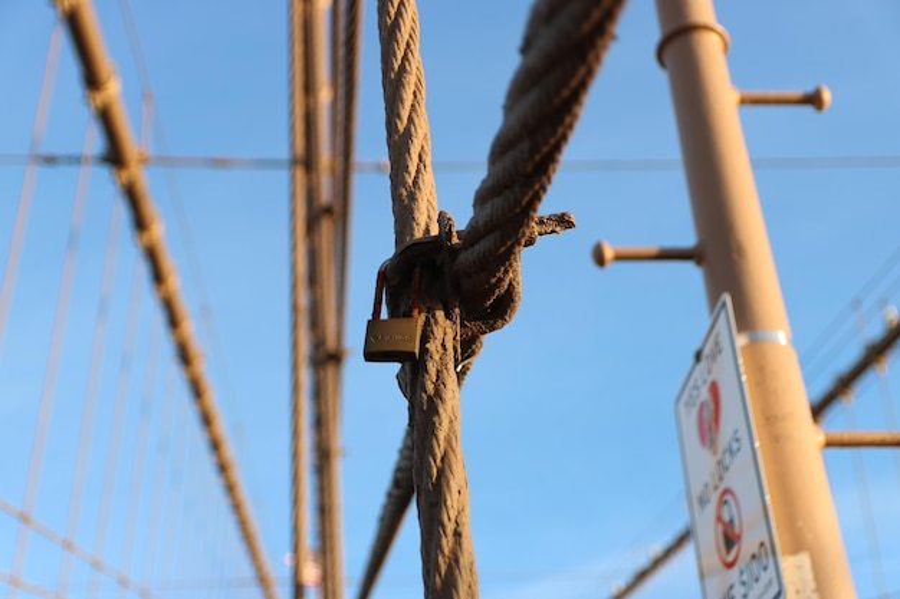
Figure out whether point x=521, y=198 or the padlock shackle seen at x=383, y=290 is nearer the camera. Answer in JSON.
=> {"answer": "point x=521, y=198"}
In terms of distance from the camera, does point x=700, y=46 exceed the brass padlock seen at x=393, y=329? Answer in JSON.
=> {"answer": true}
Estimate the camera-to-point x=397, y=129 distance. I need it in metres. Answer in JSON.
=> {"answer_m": 1.44}
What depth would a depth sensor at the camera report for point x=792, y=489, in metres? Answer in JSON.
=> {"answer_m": 1.63}
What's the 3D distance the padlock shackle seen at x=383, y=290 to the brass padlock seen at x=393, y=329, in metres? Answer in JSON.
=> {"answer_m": 0.08}
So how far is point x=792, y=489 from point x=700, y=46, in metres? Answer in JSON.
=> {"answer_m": 0.59}
